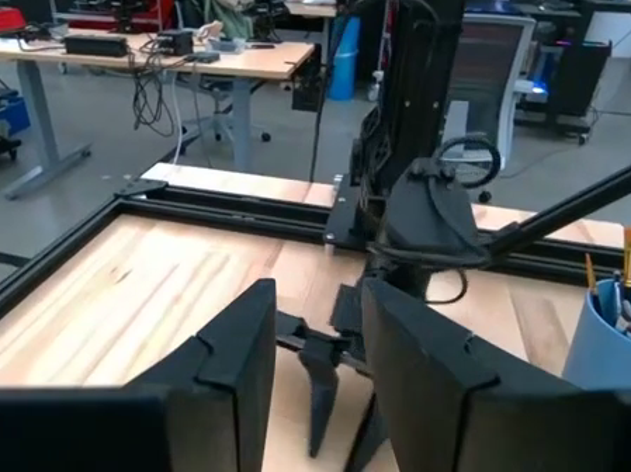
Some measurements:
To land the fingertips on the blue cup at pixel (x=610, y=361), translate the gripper 21.7 centimeters right, 14.0 centimeters down and 16.3 centimeters forward.
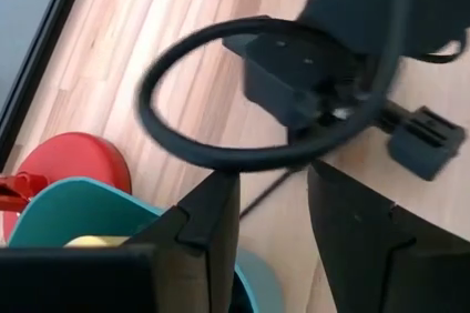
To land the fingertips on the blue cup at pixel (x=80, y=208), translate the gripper 13.0 centimeters left, 9.7 centimeters down and 12.7 centimeters forward.
